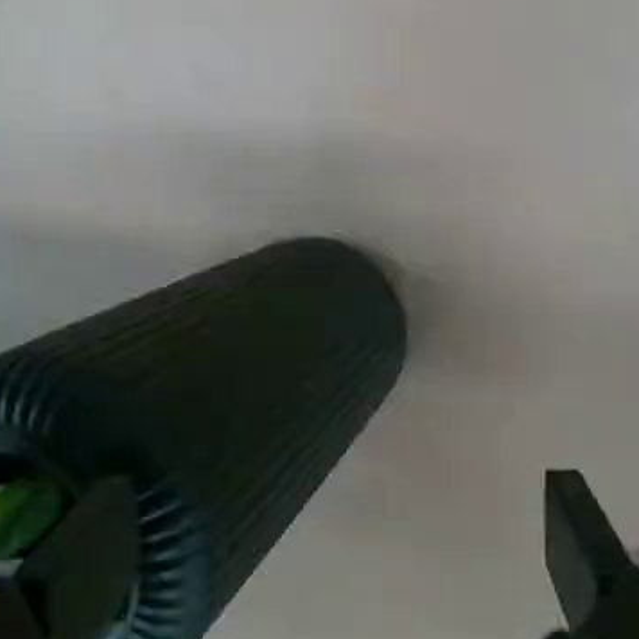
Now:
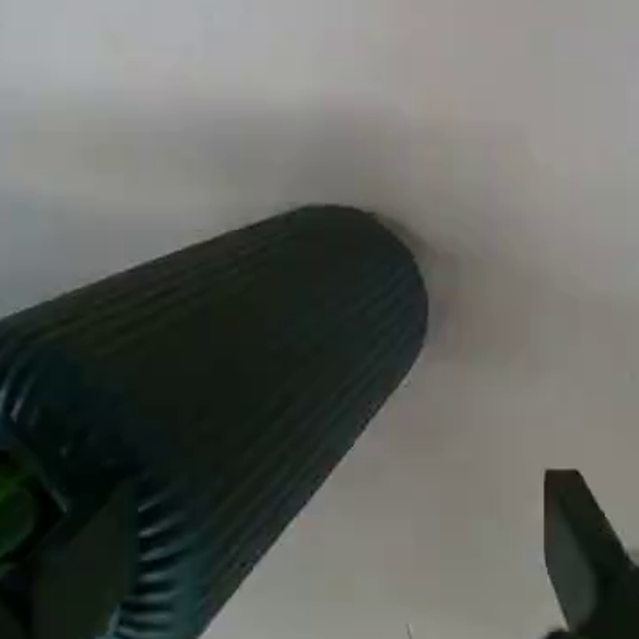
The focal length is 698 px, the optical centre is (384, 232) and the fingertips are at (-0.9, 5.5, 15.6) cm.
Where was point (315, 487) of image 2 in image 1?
[311, 490]
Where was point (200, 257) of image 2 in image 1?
[201, 286]
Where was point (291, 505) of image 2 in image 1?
[289, 510]
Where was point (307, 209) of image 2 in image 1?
[294, 241]
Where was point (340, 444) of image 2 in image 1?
[334, 451]
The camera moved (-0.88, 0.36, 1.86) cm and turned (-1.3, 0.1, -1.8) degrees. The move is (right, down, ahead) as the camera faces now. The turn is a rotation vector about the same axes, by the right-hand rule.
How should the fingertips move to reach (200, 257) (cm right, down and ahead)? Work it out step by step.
Same point in image 1: (201, 286)
Lens distortion: small
With the camera's turn undone = (201, 286) rotated by (1.3, -0.1, 1.8) degrees = (199, 264)
Parallax in y = 264 - 257 = 7 px, too small to triangulate
Depth: about 22.5 cm
Right of the camera = (x - centre x) * depth / focal length = (200 - 384) * 22.5 / 698 = -5.9 cm
Down from the camera = (y - centre y) * depth / focal length = (257 - 232) * 22.5 / 698 = 0.8 cm
Offset = (right, down, depth) - fingertips = (-5.9, 0.8, 22.5) - (-0.9, 5.5, 15.6) = (-5.0, -4.7, 6.9) cm
Is that point where the fingertips would close? no
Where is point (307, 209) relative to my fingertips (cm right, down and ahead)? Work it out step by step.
Same point in image 1: (294, 241)
Lens distortion: small
With the camera's turn undone = (294, 241) rotated by (1.3, -0.1, 1.8) degrees = (293, 222)
Parallax in x = 293 - 307 = -14 px
Pixels from centre = 293 - 384 = -91 px
Depth = (focal length * move right - pixels from centre * move ahead) / parallax = (698 * (-0.88) - (-91) * 1.86) / (-14) = (-614.24 - (-169.26)) / (-14) = -444.98 / (-14) = 31.8 cm
Right of the camera = (x - centre x) * depth / focal length = (307 - 384) * 31.8 / 698 = -3.5 cm
Down from the camera = (y - centre y) * depth / focal length = (209 - 232) * 31.8 / 698 = -1.0 cm
Offset = (right, down, depth) - fingertips = (-3.5, -1.0, 31.8) - (-0.9, 5.5, 15.6) = (-2.6, -6.5, 16.2) cm
Is that point where the fingertips would close? no
